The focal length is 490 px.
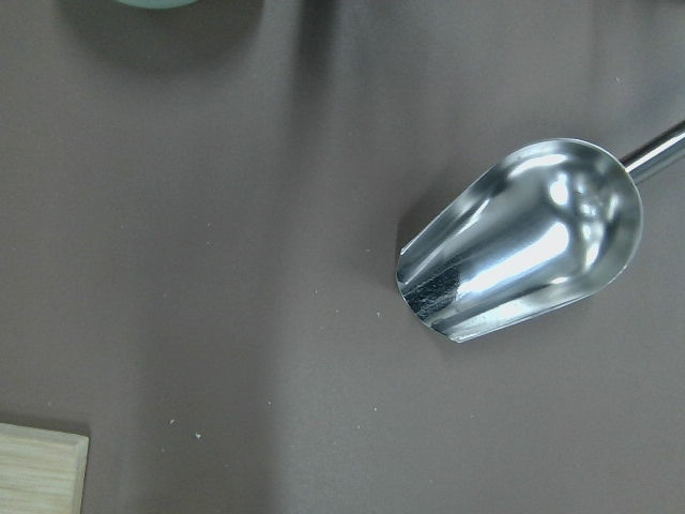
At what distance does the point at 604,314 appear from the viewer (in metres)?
0.326

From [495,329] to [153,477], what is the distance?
0.241 m

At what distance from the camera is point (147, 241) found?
32.0 centimetres

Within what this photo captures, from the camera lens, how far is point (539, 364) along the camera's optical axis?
32.6 cm

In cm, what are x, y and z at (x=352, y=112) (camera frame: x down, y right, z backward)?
(-9.2, 0.6, -32.0)

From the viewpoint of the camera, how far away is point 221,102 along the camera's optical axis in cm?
31.9

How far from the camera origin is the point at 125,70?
317 millimetres

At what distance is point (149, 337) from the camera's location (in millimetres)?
321

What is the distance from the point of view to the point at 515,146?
32.4 centimetres

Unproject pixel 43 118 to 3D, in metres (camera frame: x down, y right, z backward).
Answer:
(-0.088, -0.193, -0.316)

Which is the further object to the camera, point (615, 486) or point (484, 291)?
point (615, 486)

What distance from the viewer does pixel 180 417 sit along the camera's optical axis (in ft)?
1.057

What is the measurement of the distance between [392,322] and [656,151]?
0.186 meters

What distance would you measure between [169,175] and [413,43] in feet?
0.587

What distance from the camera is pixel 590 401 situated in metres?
0.327

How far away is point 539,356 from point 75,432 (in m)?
0.308

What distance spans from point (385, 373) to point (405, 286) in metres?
0.059

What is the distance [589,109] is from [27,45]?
1.199 feet

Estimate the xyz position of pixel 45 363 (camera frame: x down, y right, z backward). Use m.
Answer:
(0.070, -0.193, -0.320)
